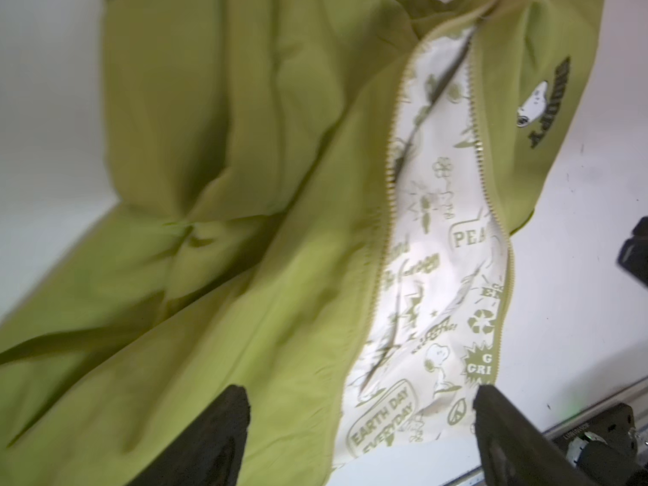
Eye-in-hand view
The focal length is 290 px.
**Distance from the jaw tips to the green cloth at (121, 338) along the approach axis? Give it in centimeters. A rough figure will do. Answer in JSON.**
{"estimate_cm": 10}

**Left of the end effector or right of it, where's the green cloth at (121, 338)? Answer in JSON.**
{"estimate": "left"}

